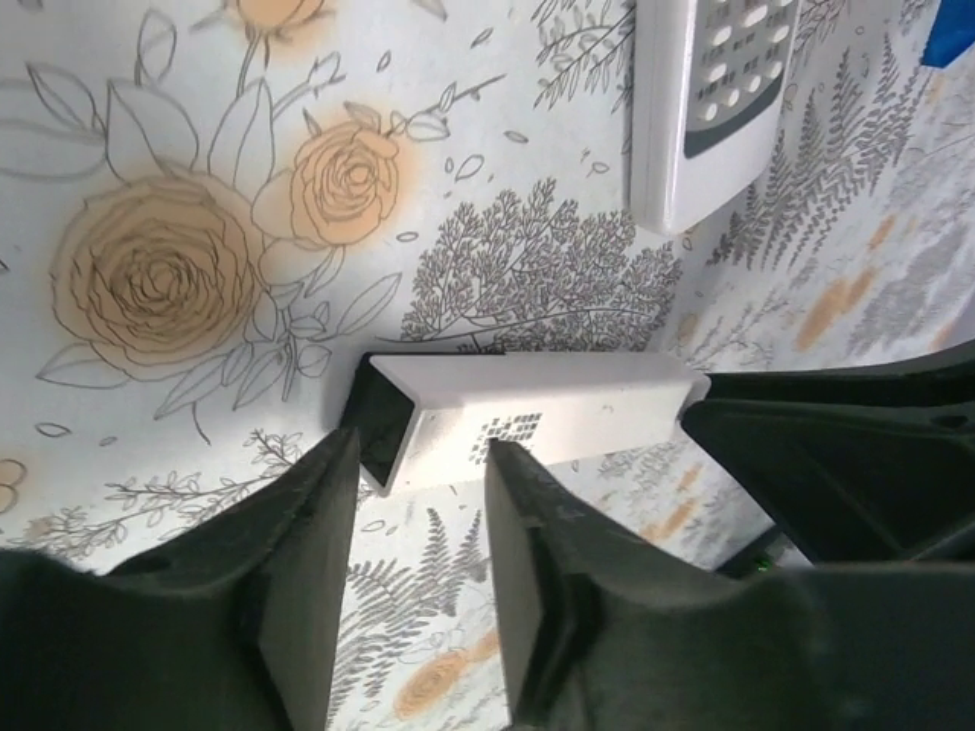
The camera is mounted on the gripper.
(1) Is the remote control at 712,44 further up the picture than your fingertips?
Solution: yes
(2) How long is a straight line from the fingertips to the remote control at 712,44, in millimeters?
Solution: 122
